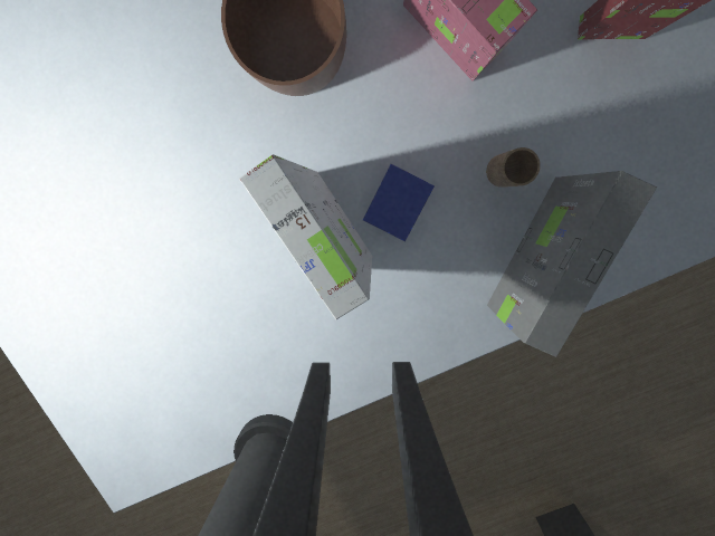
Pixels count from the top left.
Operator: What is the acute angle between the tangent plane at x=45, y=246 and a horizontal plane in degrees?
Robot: 0
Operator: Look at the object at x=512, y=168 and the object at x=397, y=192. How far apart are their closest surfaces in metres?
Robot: 0.059
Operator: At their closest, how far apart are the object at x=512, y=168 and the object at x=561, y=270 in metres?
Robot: 0.037
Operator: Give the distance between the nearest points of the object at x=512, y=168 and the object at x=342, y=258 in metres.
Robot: 0.154
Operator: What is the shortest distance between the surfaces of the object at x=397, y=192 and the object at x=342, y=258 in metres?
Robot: 0.014
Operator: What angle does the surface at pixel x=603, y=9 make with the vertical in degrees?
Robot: 0
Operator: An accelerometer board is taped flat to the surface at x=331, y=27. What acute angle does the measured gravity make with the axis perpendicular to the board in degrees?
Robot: 0
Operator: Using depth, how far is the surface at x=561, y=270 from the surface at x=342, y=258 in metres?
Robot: 0.199
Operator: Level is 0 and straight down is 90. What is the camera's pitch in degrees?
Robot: 79
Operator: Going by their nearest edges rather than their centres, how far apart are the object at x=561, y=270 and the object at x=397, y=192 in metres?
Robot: 0.118
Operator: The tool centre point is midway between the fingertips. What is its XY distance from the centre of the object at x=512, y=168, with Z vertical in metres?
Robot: 0.167
